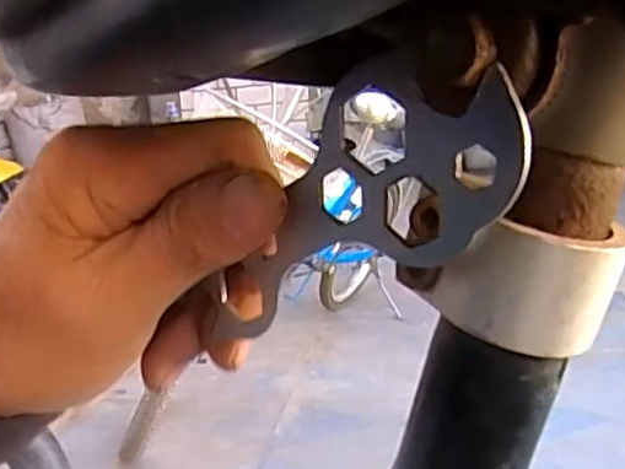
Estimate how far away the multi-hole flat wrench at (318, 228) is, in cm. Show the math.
Edges: (405, 52), (249, 337)
Real size across the line of sight: about 7.5 cm
Size in the image = sqrt((405 - 249)^2 + (337 - 52)^2) = 325 px
Focal length: about 720 px
Depth = focal length * real size / size in the image = 720 * 7.5 / 325 = 16.6 cm
